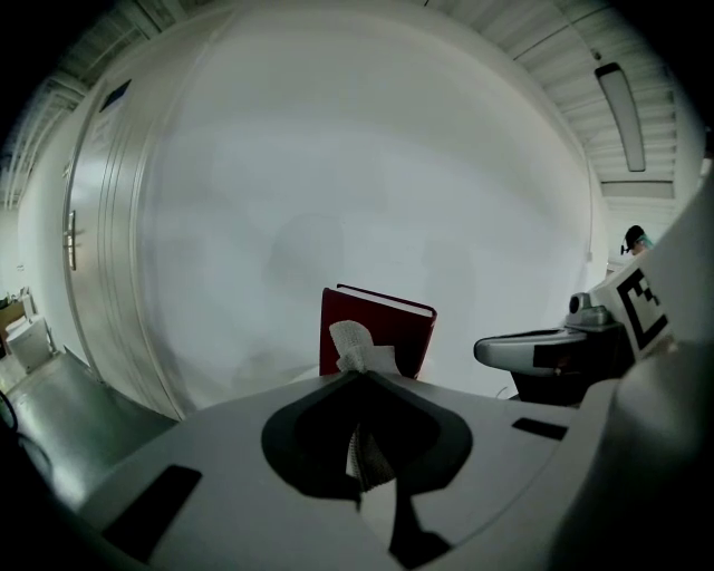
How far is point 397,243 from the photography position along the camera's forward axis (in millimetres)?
464

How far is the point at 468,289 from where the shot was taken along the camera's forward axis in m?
0.532

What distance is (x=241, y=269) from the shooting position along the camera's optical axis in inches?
16.07

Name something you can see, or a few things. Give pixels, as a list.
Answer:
- small white cloth (355, 348)

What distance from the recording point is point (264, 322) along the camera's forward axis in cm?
45.0

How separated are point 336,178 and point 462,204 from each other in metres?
0.402

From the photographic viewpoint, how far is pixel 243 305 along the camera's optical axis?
430 millimetres

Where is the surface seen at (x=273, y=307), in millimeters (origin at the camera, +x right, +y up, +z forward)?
(-236, -61, 446)

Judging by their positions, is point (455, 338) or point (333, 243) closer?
point (333, 243)

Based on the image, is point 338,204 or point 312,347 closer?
point 338,204

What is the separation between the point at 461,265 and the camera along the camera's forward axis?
509 mm

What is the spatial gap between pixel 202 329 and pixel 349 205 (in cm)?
59.5

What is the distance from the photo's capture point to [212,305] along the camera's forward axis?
41.2 centimetres

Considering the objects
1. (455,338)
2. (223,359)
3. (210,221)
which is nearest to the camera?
(210,221)

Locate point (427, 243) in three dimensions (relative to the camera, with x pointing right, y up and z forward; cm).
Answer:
(21.2, 12.6, 47.7)

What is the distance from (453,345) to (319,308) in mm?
509

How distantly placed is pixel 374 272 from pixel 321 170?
0.314m

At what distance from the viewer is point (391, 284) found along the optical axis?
1.598 ft
